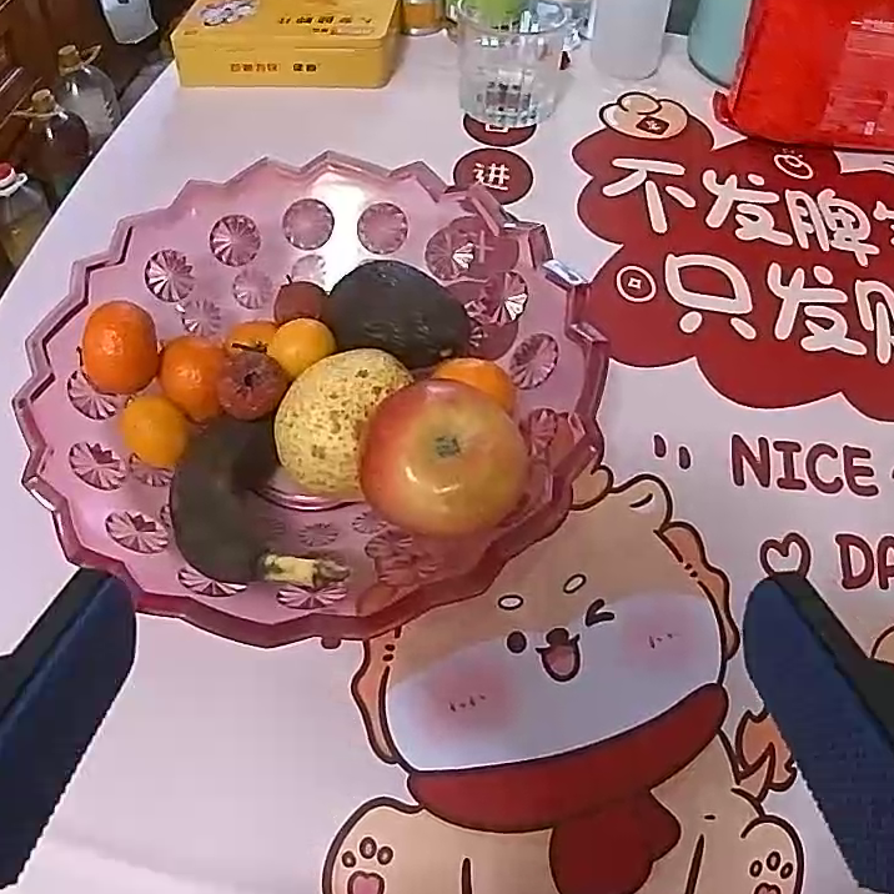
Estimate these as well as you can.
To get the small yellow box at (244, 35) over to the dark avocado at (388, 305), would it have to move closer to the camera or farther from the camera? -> closer
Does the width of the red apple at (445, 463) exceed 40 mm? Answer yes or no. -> yes
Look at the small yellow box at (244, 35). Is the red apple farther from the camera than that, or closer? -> closer
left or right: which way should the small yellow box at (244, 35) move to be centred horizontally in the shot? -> right
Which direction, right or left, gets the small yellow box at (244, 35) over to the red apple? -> right
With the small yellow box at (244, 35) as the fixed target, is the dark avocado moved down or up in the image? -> up
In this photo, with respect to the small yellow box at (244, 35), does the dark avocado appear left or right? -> right
